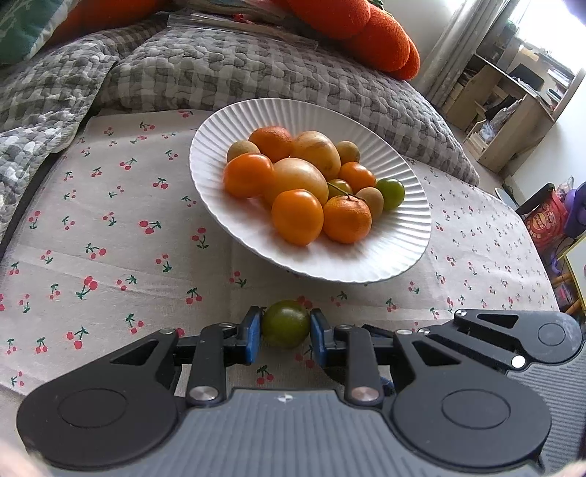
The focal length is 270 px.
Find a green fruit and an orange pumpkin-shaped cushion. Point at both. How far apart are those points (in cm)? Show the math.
Green fruit: pixel (285, 320), depth ≈ 13.8 cm
Orange pumpkin-shaped cushion: pixel (381, 45), depth ≈ 31.7 cm
Gap in the image plane ≈ 38.6 cm
Depth gap = 31.7 - 13.8 = 17.9 cm
Total distance = √(gap in the image plane² + depth gap²) = √(38.6² + 17.9²) = 42.5 cm
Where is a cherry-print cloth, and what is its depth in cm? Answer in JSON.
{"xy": [117, 254], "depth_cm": 16.6}
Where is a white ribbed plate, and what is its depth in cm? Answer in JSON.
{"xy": [397, 240], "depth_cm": 20.3}
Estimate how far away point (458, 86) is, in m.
1.596
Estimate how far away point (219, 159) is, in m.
0.198
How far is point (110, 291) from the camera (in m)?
0.152
